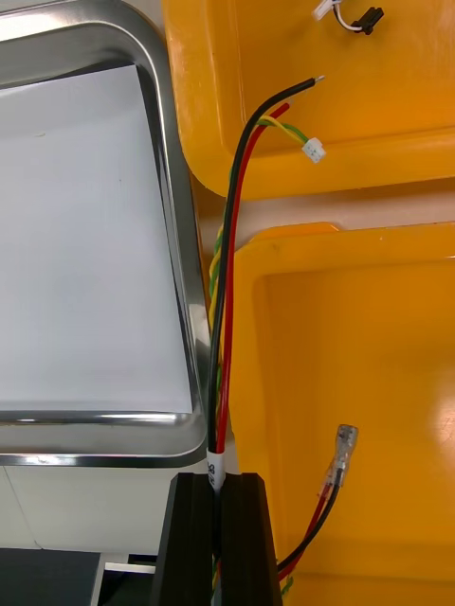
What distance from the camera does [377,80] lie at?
0.180 metres

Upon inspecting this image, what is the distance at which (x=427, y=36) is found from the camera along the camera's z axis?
171 mm

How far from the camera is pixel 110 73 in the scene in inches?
7.53

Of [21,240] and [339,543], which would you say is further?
[339,543]

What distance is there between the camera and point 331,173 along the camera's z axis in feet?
0.446

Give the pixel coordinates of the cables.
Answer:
[230, 284]

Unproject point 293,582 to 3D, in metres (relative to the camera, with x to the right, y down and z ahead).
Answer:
(0.060, 0.229, 0.302)

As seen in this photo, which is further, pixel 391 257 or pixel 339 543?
pixel 339 543

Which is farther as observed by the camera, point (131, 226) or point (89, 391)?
point (89, 391)

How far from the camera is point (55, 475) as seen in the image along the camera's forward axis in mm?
305

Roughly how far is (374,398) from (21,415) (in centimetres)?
25.7

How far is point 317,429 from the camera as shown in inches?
10.14

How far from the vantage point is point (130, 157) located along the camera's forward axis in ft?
0.679

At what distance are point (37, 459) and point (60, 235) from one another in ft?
0.518

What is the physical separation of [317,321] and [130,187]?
13.6 centimetres

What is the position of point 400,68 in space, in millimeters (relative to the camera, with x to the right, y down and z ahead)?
(86, -112, 177)

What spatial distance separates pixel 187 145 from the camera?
0.140 m
